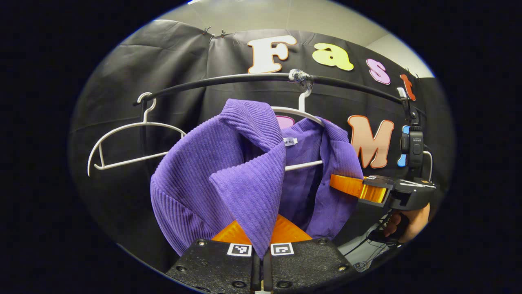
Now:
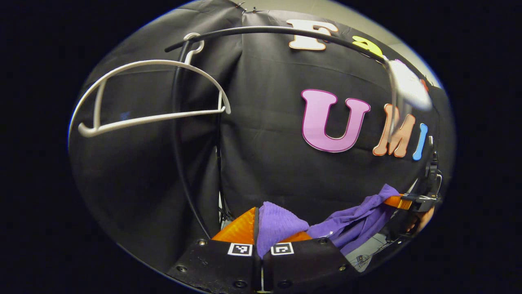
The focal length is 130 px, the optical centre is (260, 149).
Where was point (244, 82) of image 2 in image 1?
[209, 115]
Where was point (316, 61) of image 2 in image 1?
[273, 85]
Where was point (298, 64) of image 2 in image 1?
[256, 91]
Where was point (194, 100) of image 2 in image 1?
[168, 137]
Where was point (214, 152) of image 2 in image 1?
hidden
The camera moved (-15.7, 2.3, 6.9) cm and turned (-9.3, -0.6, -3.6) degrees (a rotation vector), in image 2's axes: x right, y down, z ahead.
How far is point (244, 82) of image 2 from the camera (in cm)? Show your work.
Match in image 1: (209, 115)
Lens distortion: too large to triangulate
Depth ≈ 46.8 cm
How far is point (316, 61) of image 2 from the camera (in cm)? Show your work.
Match in image 1: (273, 85)
Lens distortion: too large to triangulate
Depth ≈ 40.1 cm
